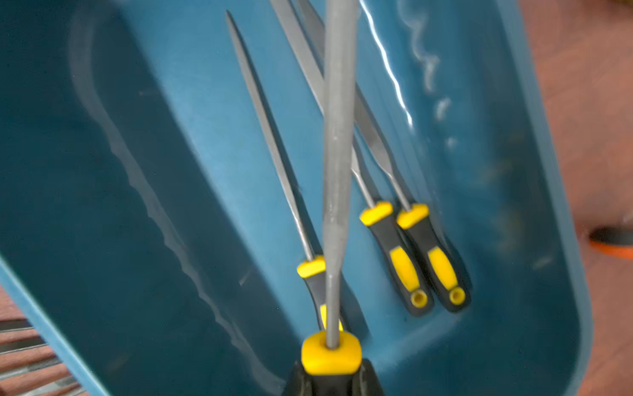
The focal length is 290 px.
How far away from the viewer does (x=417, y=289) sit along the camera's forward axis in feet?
0.48

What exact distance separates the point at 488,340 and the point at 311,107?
140 millimetres

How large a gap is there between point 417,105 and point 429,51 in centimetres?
2.6

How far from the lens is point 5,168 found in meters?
0.10

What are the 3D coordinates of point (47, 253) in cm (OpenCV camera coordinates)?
(-8.7, 1.7, 9.9)

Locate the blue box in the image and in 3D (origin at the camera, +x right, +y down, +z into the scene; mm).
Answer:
(27,98), at (-104, -33, 114)

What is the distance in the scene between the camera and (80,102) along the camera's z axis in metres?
0.13

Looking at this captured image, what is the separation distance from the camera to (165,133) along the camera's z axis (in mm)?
141

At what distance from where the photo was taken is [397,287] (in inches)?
5.97

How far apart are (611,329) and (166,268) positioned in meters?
0.28

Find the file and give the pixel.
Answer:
(339,119)

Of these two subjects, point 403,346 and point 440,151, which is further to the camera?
point 403,346

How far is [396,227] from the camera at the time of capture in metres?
0.14

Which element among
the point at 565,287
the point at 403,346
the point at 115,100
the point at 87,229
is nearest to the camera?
the point at 565,287

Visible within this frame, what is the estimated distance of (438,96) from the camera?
121 millimetres

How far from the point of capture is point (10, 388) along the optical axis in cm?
16.6

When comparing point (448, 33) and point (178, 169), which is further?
point (178, 169)

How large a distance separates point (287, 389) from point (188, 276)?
0.10 meters

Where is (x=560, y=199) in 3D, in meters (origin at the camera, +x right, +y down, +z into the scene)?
(0.078, 0.000, 0.086)
